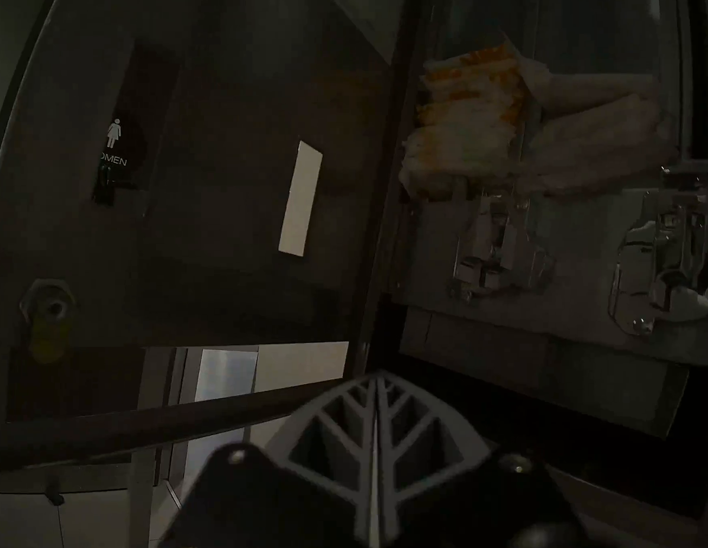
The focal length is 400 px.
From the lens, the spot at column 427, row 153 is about 0.345m away.
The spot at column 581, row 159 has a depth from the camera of 0.247m.
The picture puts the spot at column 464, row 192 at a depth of 0.328m.
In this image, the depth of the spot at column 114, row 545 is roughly 1.330m.
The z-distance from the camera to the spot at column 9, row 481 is 1.361m.
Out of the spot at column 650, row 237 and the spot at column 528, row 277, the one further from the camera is the spot at column 528, row 277.
